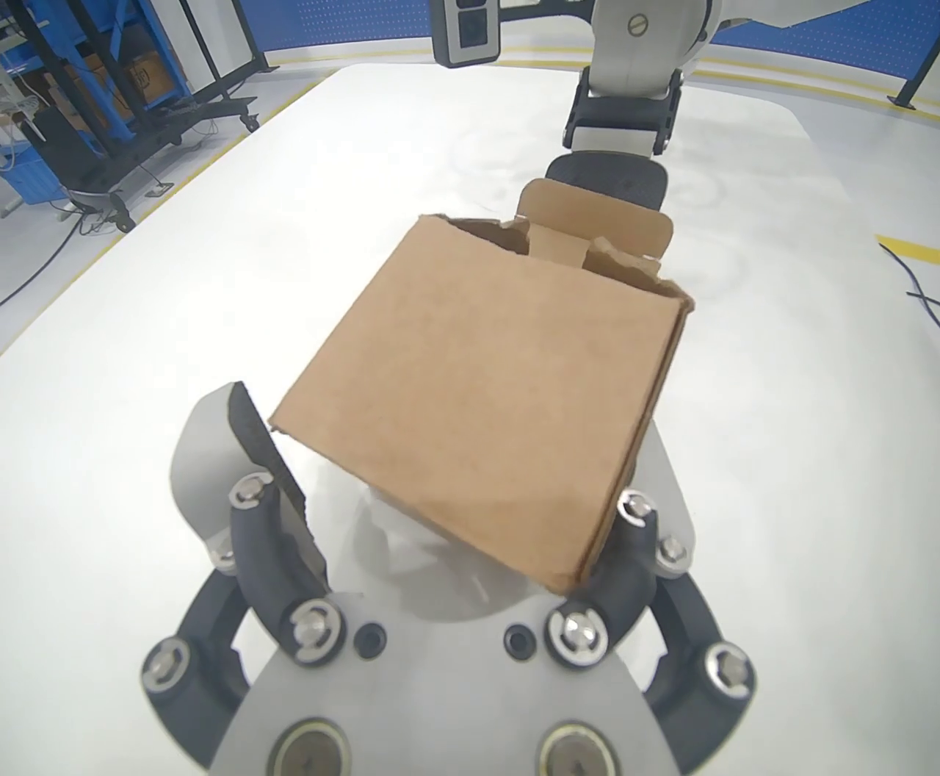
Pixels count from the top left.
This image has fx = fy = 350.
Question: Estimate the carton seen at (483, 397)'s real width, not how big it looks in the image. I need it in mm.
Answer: It measures about 87 mm.

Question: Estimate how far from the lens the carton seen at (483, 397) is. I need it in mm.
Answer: The carton seen at (483, 397) sits about 90 mm away.

